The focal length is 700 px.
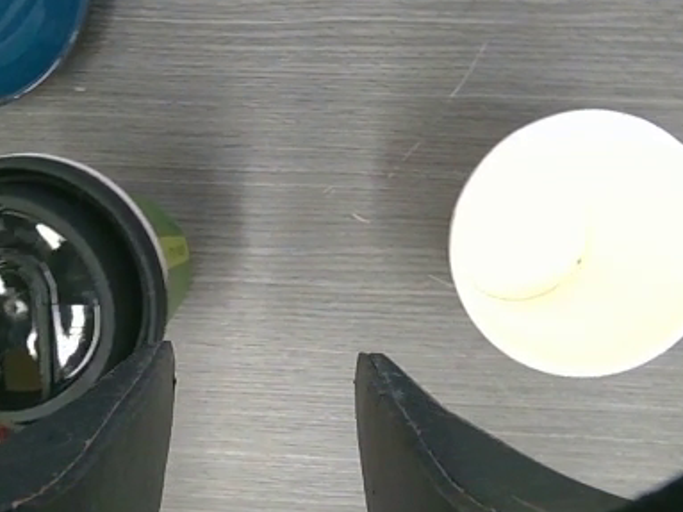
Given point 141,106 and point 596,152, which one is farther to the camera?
point 141,106

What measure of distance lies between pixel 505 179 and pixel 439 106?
44mm

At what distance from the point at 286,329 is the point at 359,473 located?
0.259 feet

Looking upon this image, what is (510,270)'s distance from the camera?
324 millimetres

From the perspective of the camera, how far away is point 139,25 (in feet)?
1.039

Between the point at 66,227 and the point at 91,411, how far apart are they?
10.6 cm

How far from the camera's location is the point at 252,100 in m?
0.321

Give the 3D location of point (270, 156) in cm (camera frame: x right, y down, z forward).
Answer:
(-3.3, -4.6, 32.3)

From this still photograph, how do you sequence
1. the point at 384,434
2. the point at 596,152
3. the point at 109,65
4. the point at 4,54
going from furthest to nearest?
the point at 109,65, the point at 4,54, the point at 596,152, the point at 384,434

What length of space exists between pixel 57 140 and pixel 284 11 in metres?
0.121

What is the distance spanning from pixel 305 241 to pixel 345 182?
33mm

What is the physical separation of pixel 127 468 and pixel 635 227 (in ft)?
0.780

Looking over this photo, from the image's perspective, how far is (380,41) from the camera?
320 millimetres

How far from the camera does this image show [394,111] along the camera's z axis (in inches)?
12.71

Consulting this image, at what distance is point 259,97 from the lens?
321 mm

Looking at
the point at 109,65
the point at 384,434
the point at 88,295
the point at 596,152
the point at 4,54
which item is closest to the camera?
the point at 384,434

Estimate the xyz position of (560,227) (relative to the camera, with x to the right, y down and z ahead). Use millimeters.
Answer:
(97, -12, 323)

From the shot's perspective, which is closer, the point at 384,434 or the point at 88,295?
the point at 384,434

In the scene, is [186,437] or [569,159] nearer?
[569,159]

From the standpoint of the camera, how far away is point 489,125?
1.063 feet

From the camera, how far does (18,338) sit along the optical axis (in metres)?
0.204

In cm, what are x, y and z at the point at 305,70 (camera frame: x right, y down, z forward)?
(-1.7, -8.4, 32.0)

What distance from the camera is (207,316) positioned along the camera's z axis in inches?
12.92
